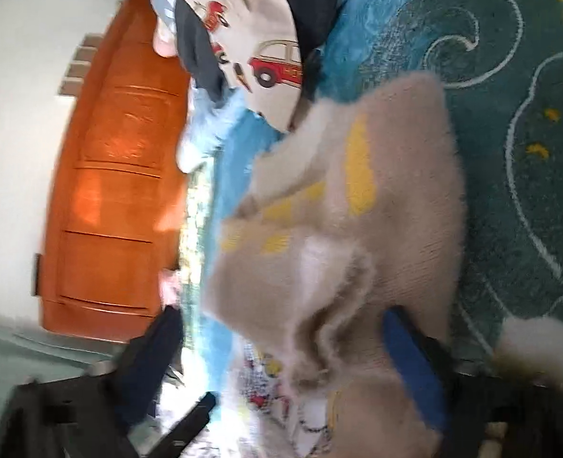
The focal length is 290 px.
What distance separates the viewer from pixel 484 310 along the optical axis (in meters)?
0.098

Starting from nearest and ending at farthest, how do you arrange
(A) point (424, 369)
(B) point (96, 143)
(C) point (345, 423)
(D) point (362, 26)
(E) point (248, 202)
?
1. (A) point (424, 369)
2. (C) point (345, 423)
3. (D) point (362, 26)
4. (E) point (248, 202)
5. (B) point (96, 143)

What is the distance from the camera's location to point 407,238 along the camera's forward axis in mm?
110

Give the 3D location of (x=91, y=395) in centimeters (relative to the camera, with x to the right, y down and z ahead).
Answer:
(-5.5, 4.8, 6.0)

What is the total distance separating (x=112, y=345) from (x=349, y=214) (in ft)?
4.077

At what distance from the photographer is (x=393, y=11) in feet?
0.537

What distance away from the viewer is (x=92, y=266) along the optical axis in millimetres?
922

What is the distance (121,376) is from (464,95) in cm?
18.5

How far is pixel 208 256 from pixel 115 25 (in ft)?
4.234

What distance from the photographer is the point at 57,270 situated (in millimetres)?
872

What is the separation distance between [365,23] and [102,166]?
1083mm

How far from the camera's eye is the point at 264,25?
22.8 centimetres

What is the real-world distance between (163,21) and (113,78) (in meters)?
0.366

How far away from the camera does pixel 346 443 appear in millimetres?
133

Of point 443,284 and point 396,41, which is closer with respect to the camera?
point 443,284

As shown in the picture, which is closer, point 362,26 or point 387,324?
point 387,324

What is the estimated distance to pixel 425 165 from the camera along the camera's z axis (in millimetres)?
106

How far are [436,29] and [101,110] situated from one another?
123.8 cm

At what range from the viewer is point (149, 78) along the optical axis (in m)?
1.043

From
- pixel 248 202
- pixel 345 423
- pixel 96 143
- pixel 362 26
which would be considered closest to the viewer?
pixel 345 423

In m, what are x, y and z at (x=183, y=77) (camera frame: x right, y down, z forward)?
(-0.427, -0.659, 1.099)

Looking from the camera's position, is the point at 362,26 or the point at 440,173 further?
the point at 362,26

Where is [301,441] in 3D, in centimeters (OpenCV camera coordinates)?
(1.5, 15.9, 17.7)
